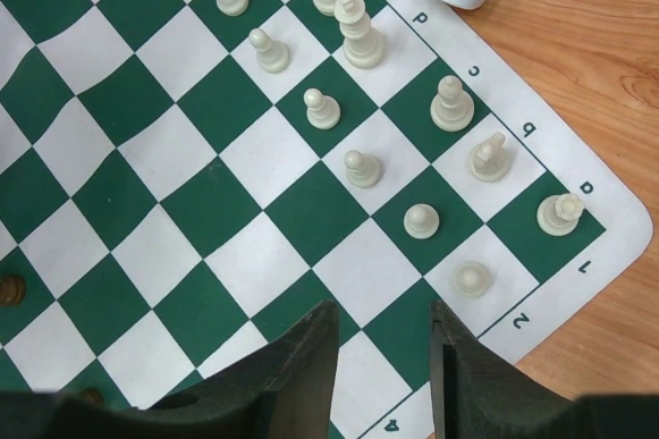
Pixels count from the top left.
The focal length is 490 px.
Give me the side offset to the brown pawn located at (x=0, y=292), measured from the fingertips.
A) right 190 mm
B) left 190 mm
B
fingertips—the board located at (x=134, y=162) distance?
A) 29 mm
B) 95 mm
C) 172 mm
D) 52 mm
C
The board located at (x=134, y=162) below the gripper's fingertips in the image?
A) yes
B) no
B
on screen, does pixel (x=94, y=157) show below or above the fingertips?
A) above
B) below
A
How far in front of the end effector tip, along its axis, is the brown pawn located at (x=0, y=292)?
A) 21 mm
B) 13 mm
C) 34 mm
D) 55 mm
D
